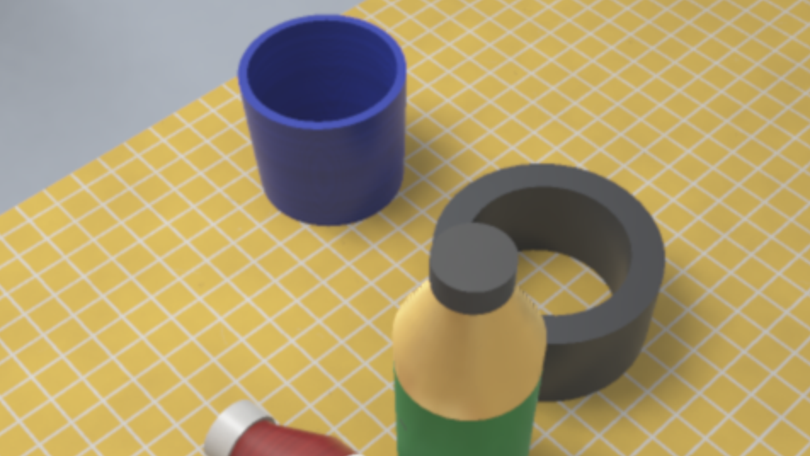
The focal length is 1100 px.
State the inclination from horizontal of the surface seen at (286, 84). 88 degrees
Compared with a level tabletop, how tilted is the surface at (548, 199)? 90 degrees
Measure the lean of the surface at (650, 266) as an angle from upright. 90 degrees
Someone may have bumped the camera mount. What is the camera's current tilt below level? 49 degrees
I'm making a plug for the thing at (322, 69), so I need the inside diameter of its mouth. 73 millimeters
